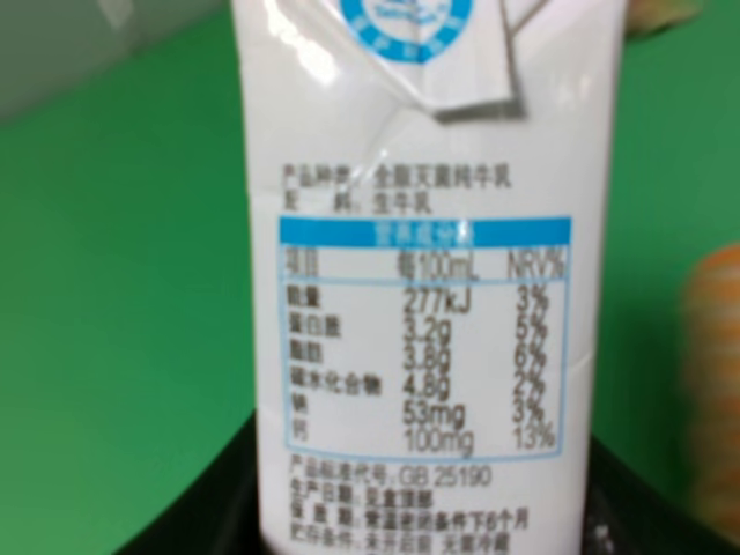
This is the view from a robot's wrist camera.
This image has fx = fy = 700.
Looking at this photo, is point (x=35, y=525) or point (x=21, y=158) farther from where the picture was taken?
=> point (x=21, y=158)
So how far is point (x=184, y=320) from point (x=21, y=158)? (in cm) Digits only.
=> 13.9
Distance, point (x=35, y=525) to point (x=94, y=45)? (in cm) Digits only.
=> 26.0
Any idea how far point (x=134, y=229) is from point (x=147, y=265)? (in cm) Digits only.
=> 2.3
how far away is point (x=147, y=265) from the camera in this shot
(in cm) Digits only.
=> 36.9
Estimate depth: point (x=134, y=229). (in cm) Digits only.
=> 37.7
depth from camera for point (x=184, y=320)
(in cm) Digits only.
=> 35.7
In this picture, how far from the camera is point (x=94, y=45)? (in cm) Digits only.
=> 40.8
